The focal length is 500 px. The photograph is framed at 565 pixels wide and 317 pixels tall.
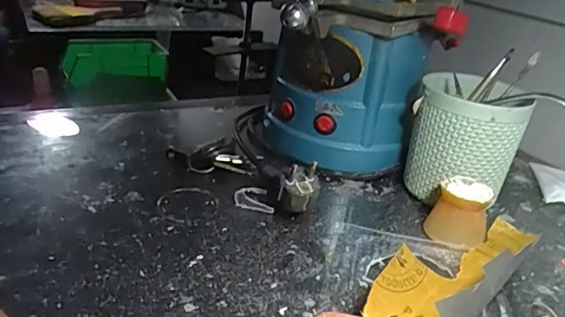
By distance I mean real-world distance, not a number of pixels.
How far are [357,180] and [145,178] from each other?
0.203 metres

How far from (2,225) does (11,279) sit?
0.064 meters

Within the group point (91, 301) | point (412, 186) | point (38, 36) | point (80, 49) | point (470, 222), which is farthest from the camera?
point (38, 36)

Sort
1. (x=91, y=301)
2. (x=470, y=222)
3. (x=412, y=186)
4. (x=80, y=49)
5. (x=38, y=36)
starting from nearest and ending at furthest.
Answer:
(x=91, y=301) → (x=470, y=222) → (x=412, y=186) → (x=80, y=49) → (x=38, y=36)

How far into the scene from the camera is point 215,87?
98.5 centimetres

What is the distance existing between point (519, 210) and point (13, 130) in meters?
0.516

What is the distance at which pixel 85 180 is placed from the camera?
44.3 cm

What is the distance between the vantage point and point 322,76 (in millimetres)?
476

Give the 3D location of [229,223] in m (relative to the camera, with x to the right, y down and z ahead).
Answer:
(-0.044, 0.053, 0.413)

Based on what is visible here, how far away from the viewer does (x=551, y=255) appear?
0.420 meters

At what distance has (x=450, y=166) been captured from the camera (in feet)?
1.452

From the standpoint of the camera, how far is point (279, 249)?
1.259ft

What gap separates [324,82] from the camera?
47.6 cm

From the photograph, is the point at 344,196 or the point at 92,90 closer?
the point at 344,196

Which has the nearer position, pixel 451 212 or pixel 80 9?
pixel 451 212

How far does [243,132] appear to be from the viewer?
1.953 feet

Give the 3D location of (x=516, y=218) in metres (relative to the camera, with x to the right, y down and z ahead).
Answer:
(0.219, 0.056, 0.468)

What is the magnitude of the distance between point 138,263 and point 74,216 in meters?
0.083

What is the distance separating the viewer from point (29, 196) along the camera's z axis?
1.362ft

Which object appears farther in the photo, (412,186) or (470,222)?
(412,186)

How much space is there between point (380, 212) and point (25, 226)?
292mm

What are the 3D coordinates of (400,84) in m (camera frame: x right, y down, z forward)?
(0.114, -0.071, 0.483)

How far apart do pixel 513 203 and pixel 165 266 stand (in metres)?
0.339
